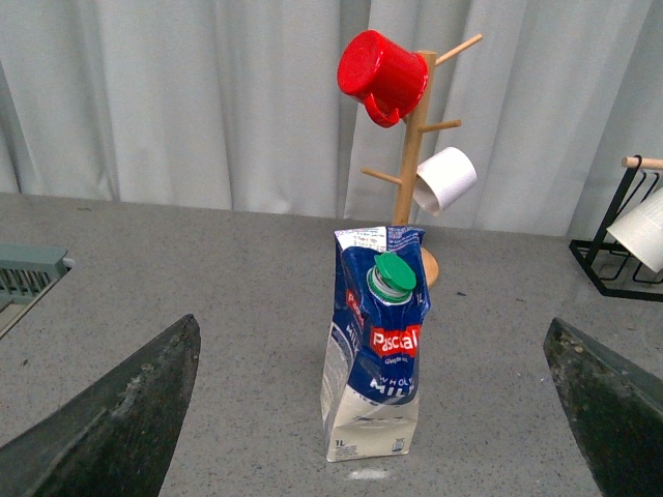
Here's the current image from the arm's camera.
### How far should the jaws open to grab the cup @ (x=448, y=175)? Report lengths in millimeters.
62 millimeters

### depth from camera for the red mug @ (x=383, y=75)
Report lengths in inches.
15.9 inches

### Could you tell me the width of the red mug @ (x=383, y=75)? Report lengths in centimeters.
9.2 centimeters

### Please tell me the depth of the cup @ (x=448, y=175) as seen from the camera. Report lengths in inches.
20.4 inches

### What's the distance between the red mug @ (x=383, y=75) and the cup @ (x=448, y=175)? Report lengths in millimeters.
168 millimeters

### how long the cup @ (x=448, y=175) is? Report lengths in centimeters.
8.8 centimeters

